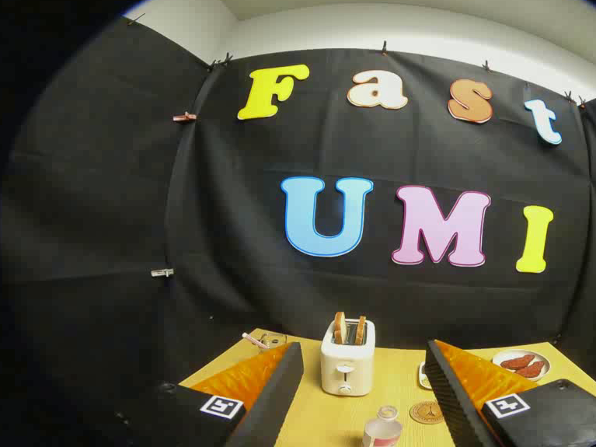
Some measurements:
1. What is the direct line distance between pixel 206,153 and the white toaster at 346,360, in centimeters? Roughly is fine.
96 centimeters
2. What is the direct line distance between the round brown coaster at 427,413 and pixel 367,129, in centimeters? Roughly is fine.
100 centimeters
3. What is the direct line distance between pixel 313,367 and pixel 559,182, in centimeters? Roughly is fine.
126 centimeters
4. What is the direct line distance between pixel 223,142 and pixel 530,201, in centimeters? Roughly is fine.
126 centimeters
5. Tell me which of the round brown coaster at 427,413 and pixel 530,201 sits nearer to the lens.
the round brown coaster at 427,413
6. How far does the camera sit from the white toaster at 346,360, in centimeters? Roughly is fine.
45 centimeters
